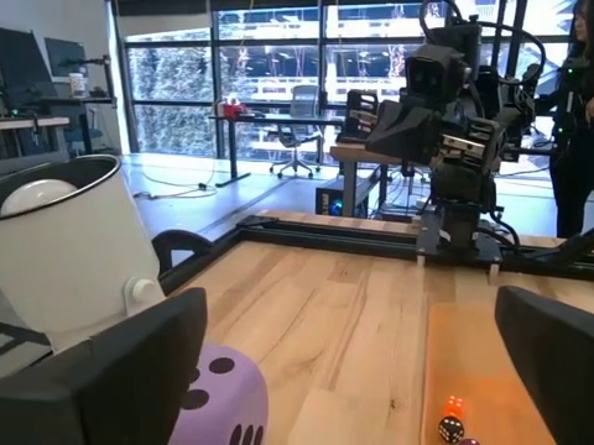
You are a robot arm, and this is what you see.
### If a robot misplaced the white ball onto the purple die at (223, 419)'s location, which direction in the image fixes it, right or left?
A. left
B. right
A.

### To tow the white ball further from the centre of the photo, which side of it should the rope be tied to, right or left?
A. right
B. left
B.

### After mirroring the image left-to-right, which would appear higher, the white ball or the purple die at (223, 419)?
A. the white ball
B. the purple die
A.

